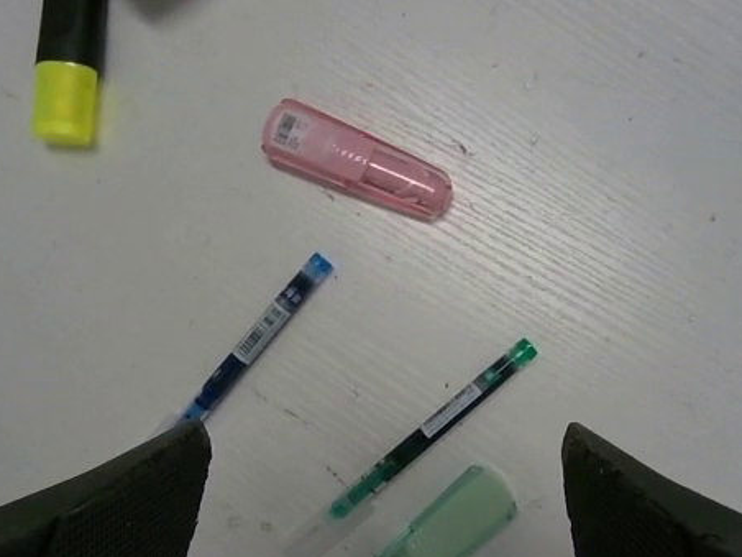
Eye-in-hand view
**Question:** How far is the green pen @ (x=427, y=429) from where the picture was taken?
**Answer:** Approx. 27.4cm

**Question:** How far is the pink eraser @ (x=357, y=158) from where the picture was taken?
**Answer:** Approx. 27.3cm

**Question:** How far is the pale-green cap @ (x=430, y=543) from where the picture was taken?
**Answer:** Approx. 27.2cm

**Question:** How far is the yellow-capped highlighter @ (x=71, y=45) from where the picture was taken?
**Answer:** Approx. 28.4cm

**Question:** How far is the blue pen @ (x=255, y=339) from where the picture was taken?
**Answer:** Approx. 28.0cm

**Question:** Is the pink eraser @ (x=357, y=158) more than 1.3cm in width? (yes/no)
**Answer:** Yes

